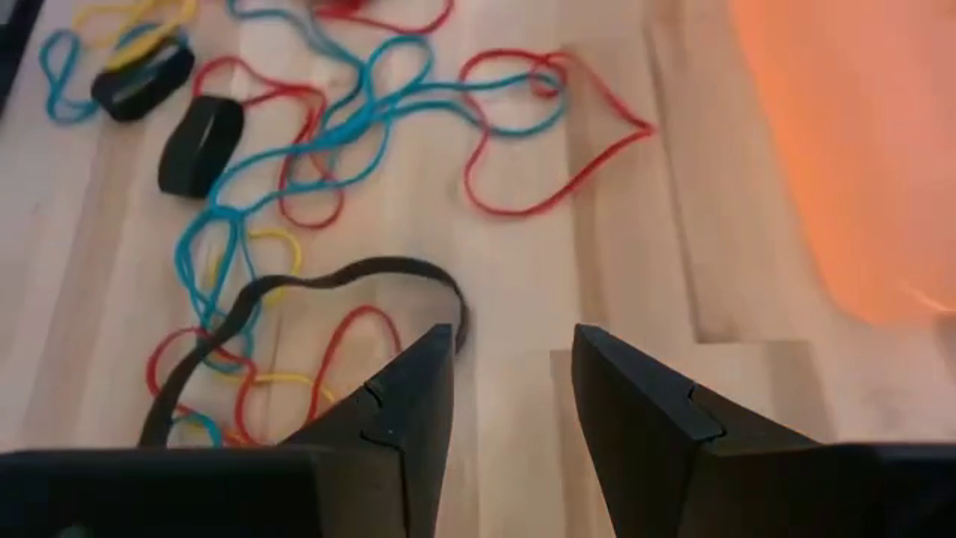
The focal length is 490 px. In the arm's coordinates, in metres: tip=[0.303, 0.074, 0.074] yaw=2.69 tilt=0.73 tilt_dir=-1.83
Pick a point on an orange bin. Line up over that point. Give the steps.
Orange bin: pixel (852, 59)
Spot straight below the gripper: (543, 393)
Gap right in the picture ≈ 0.149 m
Gap up in the picture ≈ 0.147 m
Picture right, in the arm's axes = (cos(yaw), sin(yaw)) = (cos(2.69), sin(2.69)) = (-0.900, 0.436)
Picture up, in the arm's axes = (-sin(yaw), cos(yaw)) = (-0.436, -0.900)
Move = gap right × picture right + gap up × picture up = 0.149 × (-0.900, 0.436) + 0.147 × (-0.436, -0.900) = (-0.198, -0.067) m
New position = tip + move = (0.303, 0.074) + (-0.198, -0.067) = (0.105, 0.007) m
Distance to move = √((-0.198)² + (-0.067)²) = 0.209 m
Lined up to begin with (within 0.02 m)? 0.209 ≥ 0.02, so no
